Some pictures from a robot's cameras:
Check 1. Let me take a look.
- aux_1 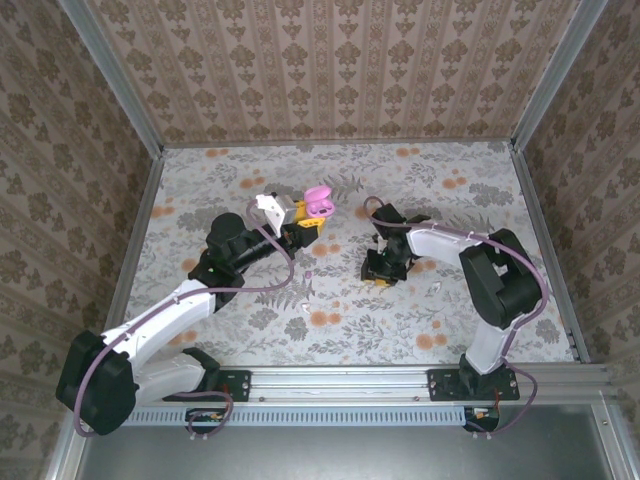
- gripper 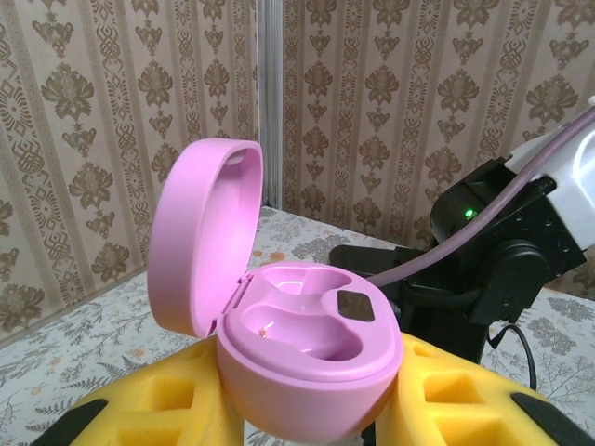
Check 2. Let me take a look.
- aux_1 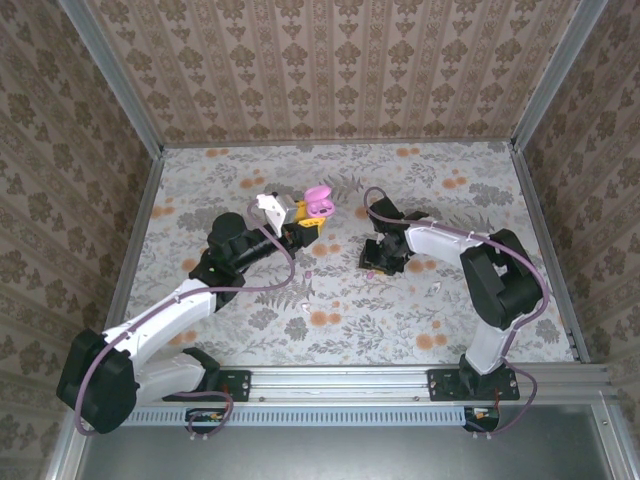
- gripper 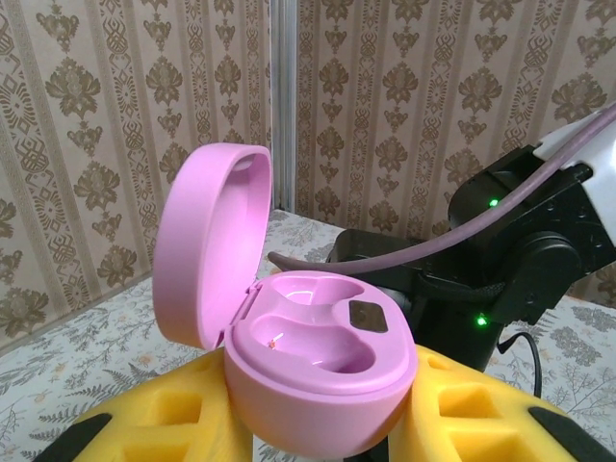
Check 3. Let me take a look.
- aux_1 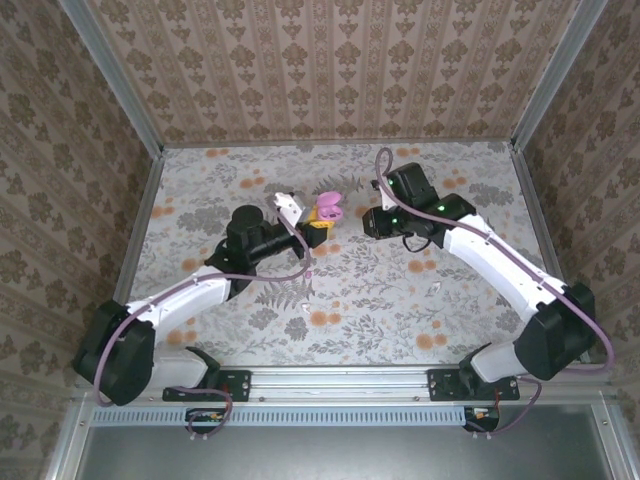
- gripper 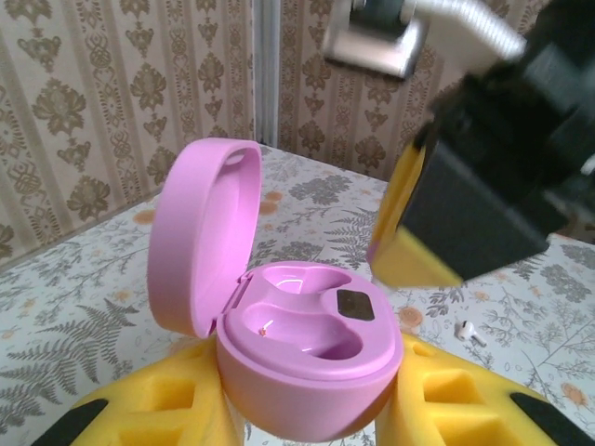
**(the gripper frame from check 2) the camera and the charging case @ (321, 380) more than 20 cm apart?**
nope

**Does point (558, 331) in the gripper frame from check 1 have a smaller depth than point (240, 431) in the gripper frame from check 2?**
nope

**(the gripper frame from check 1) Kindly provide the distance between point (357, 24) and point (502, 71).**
roughly 27 cm

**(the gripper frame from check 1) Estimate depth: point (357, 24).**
roughly 68 cm

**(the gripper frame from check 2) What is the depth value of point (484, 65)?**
roughly 61 cm

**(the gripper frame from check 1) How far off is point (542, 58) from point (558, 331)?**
roughly 41 cm

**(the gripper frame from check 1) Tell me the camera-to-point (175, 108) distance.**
roughly 64 cm

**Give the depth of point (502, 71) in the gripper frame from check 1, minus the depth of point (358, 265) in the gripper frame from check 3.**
10 cm

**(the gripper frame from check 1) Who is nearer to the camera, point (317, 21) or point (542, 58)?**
point (542, 58)

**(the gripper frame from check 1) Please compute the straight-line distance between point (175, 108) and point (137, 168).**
roughly 13 cm

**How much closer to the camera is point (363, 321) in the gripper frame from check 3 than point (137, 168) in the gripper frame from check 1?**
53 cm

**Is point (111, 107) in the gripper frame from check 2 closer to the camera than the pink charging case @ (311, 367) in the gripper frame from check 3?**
nope

